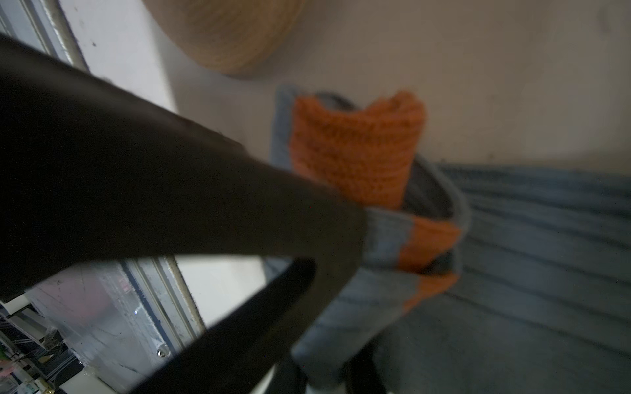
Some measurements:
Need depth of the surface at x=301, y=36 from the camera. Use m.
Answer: The surface at x=301, y=36 sits about 0.068m away.
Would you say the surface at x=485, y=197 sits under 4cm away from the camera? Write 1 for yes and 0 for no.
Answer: 0
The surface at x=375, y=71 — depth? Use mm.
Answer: About 64mm from the camera.
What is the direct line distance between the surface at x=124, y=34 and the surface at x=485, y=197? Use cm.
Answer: 14.9cm or so.
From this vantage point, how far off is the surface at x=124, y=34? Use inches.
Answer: That's 3.7in.
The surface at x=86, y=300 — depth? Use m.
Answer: Roughly 0.271m.
